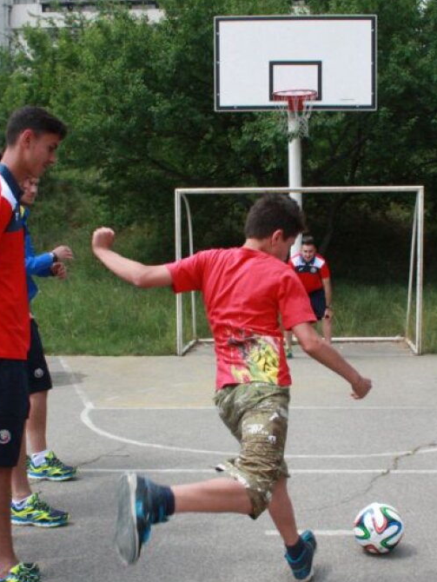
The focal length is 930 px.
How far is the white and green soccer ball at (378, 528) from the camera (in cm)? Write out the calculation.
Opposite edges: (378, 502), (378, 554)
Actual span ~ 26.5 cm
Apparent span = 554 - 502 = 52 px
Distance = focal length * actual span / apparent span = 930 * 26.5 / 52 = 473.9 cm
